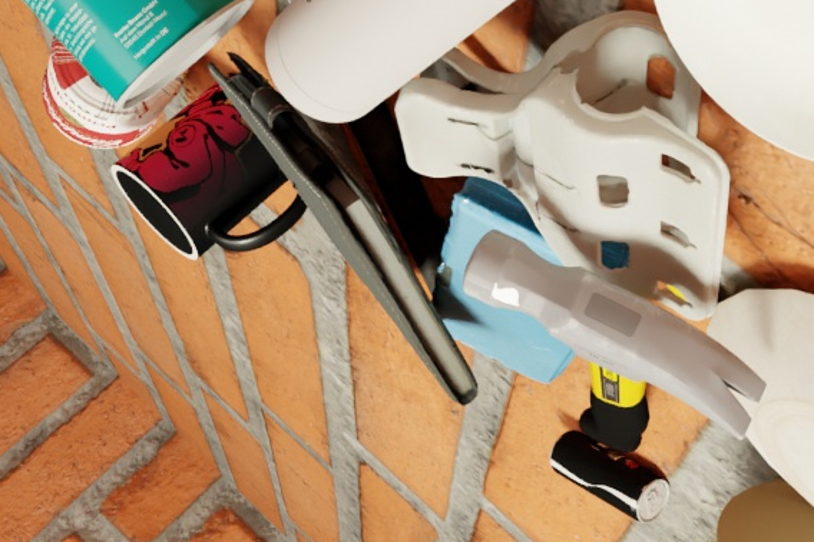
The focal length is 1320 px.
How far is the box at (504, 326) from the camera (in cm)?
69.4
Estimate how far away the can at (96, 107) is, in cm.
92.0
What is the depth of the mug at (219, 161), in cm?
87.1
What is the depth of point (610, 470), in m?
0.838
